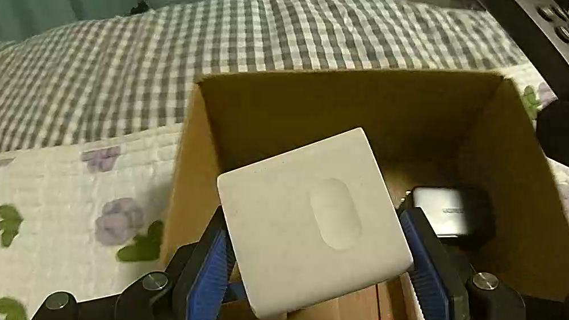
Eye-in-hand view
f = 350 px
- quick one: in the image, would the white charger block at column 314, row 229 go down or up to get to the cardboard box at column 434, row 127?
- Up
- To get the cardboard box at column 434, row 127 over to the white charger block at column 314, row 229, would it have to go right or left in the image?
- Left
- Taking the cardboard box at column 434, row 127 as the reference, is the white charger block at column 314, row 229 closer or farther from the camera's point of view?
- Closer
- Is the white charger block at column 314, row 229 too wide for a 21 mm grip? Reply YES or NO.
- YES
